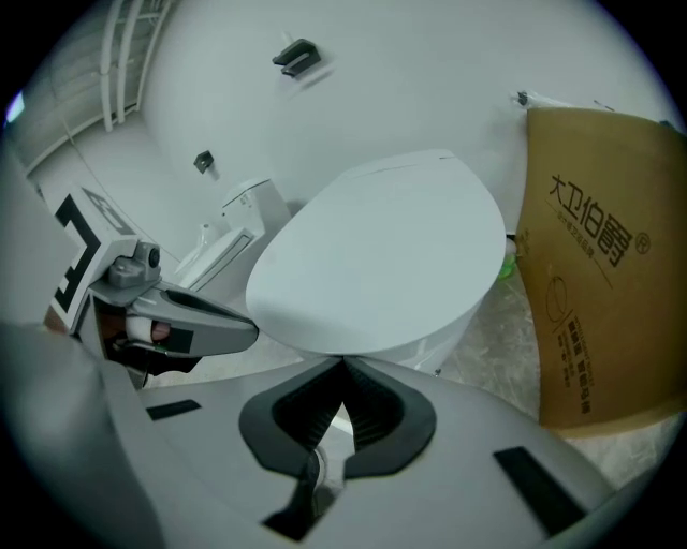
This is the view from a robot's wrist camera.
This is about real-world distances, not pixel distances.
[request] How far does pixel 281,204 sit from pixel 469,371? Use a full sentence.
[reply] The segment joining pixel 469,371 and pixel 281,204 has a length of 1.080 meters.
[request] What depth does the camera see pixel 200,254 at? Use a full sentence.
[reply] The camera's distance to pixel 200,254 comes out to 1.163 meters.
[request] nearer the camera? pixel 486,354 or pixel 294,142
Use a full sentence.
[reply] Depth-wise, of pixel 486,354 and pixel 294,142, the nearer is pixel 486,354.
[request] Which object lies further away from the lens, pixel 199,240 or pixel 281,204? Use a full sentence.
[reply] Out of pixel 199,240 and pixel 281,204, the one further from the camera is pixel 199,240.
